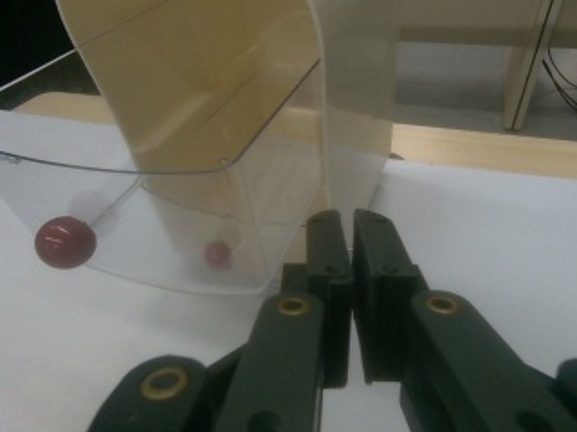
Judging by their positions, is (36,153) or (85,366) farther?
(85,366)

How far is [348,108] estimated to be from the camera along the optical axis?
189 millimetres

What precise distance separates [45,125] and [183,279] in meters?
0.104

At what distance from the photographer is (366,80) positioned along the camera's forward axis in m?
0.210

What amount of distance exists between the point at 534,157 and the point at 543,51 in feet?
3.908

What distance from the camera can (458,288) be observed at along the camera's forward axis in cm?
25.7

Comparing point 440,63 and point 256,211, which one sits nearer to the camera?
point 256,211

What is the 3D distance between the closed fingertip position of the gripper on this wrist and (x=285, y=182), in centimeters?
4.0

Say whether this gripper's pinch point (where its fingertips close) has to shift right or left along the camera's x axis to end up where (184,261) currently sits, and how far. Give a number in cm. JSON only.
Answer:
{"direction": "left", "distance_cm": 5.1}

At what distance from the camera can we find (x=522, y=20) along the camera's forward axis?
4.039 ft

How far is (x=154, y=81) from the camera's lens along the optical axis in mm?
233

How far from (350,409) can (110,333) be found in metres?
0.166

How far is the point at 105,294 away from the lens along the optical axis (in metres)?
0.296

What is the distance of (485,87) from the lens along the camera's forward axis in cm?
171.9

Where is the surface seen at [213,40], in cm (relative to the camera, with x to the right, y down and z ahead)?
(-5.2, -12.2, 27.5)

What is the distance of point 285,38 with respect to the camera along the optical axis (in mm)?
304

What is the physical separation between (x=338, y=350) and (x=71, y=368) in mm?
242

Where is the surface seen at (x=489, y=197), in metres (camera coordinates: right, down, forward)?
(0.167, -0.016, 0.314)

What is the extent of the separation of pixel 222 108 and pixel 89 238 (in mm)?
187

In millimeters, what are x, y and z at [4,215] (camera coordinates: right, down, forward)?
(-262, -1, 376)

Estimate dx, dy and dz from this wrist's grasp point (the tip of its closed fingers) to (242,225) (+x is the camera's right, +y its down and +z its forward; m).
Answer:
(-0.029, -0.003, 0.010)

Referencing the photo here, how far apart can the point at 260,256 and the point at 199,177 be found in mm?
39

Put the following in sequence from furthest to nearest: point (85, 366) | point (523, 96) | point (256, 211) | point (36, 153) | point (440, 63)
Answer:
point (440, 63) → point (523, 96) → point (85, 366) → point (36, 153) → point (256, 211)

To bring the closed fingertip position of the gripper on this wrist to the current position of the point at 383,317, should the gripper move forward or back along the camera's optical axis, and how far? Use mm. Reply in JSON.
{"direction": "back", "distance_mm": 37}

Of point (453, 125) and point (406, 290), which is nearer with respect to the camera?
point (406, 290)

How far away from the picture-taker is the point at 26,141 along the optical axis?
176 millimetres

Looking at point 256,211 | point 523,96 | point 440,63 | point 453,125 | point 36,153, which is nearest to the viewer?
point 256,211
